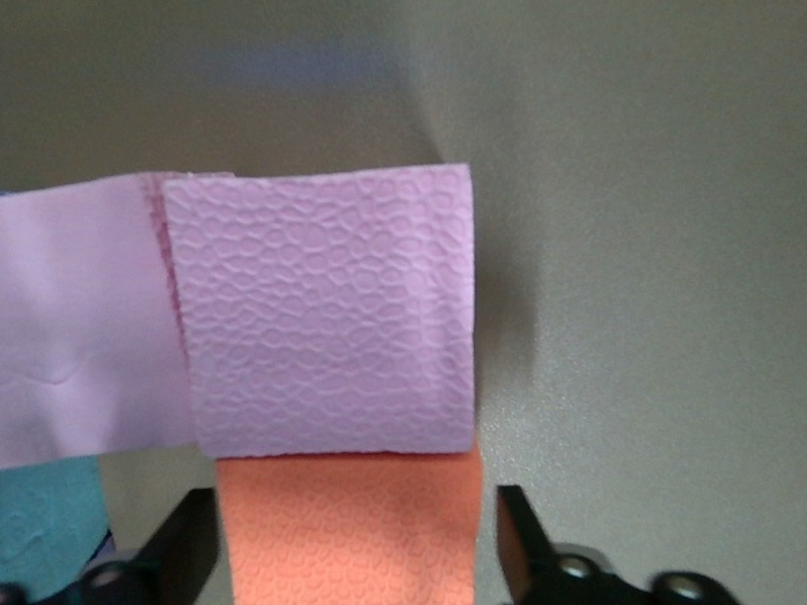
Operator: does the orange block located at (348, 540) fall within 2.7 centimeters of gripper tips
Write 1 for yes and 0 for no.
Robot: 0
